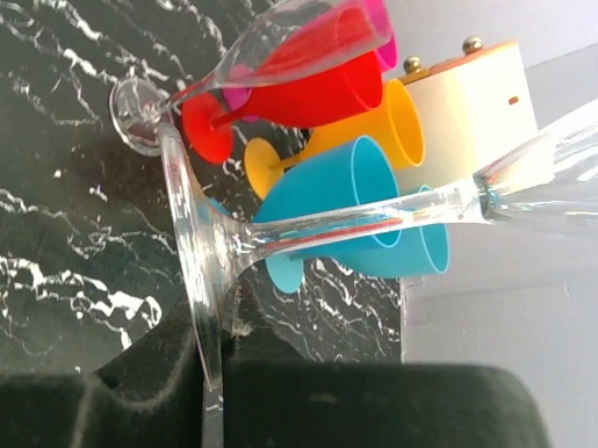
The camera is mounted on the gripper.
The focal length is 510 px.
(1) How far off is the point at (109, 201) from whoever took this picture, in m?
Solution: Close to 0.367 m.
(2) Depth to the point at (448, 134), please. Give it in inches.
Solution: About 22.6 in from the camera.
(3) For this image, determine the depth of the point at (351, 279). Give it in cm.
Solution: The point at (351, 279) sits about 69.6 cm away.
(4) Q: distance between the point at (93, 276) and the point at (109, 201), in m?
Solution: Somewhere around 0.061 m.
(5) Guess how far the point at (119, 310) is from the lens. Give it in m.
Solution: 0.353 m or so.
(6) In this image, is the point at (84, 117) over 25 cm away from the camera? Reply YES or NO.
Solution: YES
